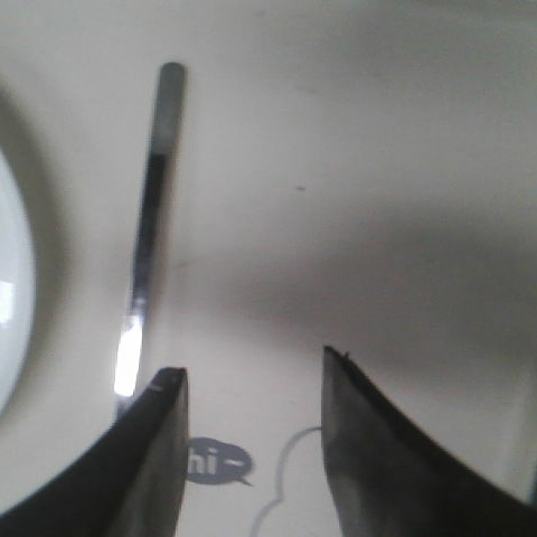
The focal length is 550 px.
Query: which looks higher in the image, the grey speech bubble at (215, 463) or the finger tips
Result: In the image, the finger tips appear higher than the grey speech bubble at (215, 463).
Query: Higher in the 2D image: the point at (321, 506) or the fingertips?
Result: The fingertips are higher in the 2D image.
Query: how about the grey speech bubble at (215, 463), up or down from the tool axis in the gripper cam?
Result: Go down to aim at the grey speech bubble at (215, 463).
